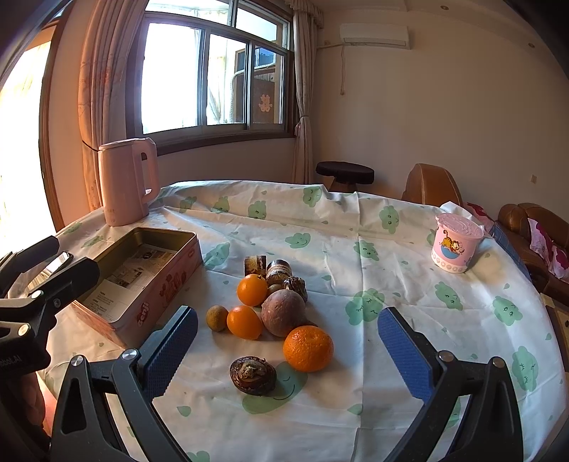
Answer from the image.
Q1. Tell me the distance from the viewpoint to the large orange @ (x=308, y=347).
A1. 6.8 inches.

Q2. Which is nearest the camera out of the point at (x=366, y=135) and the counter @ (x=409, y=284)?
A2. The counter @ (x=409, y=284).

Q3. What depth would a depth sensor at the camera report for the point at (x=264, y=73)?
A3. 68.5 inches.

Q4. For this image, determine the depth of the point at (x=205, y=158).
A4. 55.1 inches.

